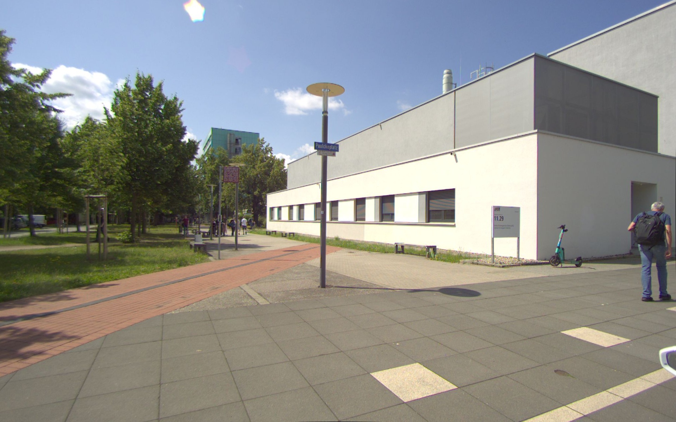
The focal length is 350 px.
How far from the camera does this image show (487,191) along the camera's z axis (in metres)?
13.8

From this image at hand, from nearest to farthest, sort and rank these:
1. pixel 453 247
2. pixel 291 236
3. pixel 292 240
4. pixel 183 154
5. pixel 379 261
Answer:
pixel 379 261 < pixel 453 247 < pixel 183 154 < pixel 292 240 < pixel 291 236

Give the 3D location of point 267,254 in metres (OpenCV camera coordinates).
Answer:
(-2.90, 1.55, 13.71)

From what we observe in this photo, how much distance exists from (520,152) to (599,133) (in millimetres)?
7508

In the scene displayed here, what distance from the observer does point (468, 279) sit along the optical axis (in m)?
8.13

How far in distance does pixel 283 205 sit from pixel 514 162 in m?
28.0

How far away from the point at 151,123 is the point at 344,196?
12623 mm

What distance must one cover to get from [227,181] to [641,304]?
11.6m

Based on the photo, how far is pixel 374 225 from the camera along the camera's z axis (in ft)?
69.6

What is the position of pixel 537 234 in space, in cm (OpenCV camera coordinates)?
(691, 70, 1216)

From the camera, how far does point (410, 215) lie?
720 inches

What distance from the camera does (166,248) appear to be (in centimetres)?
1525

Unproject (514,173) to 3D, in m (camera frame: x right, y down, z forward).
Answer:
(6.40, -1.41, 12.75)

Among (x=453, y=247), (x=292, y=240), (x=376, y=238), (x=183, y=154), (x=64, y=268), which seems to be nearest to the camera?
(x=64, y=268)

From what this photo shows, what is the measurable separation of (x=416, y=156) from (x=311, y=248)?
6923mm

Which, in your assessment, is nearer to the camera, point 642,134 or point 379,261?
point 379,261

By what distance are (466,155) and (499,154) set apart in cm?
167

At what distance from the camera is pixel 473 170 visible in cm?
1446

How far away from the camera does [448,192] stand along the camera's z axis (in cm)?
1602

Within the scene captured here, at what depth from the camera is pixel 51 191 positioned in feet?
75.0

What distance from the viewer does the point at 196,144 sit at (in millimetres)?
19515

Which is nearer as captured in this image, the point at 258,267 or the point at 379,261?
the point at 258,267

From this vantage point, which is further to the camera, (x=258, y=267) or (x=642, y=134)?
(x=642, y=134)
